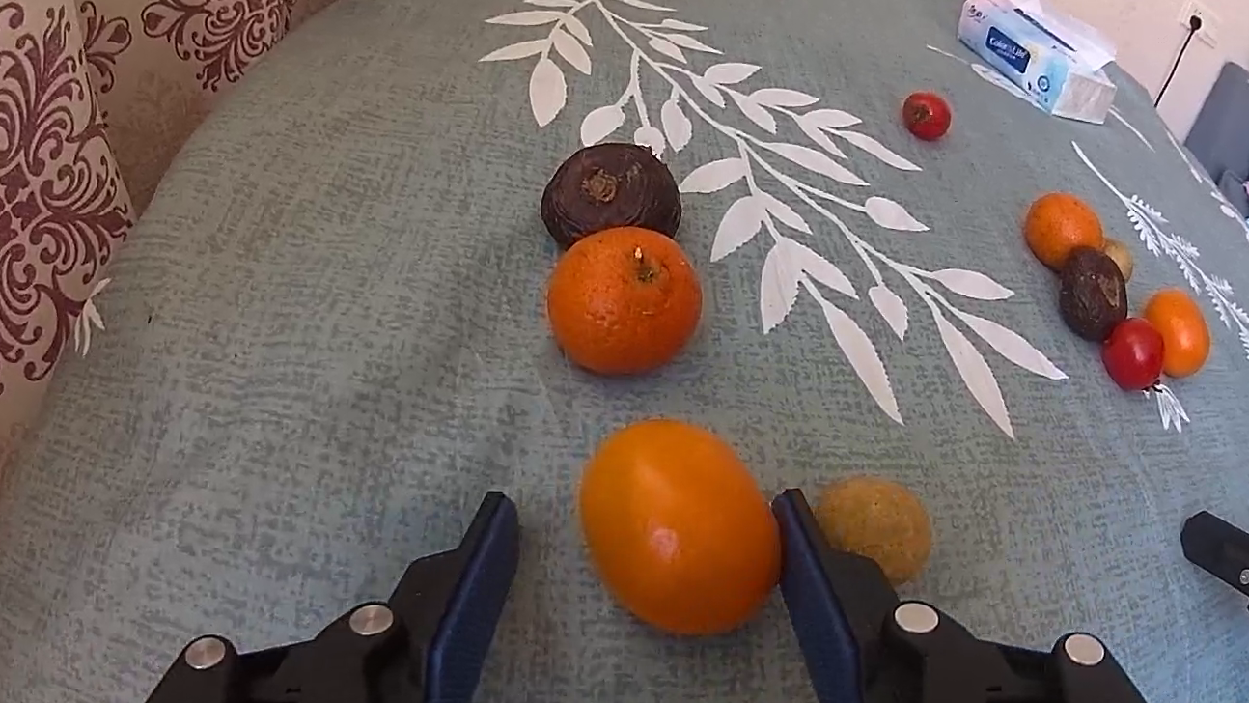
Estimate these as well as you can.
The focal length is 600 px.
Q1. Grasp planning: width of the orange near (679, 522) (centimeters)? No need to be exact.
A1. 3 centimeters

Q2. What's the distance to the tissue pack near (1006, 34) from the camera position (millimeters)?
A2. 358 millimeters

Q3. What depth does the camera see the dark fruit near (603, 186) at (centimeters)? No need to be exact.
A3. 17 centimeters

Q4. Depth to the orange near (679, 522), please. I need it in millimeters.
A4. 99 millimeters

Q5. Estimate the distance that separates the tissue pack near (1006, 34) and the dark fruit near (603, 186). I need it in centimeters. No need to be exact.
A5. 41 centimeters

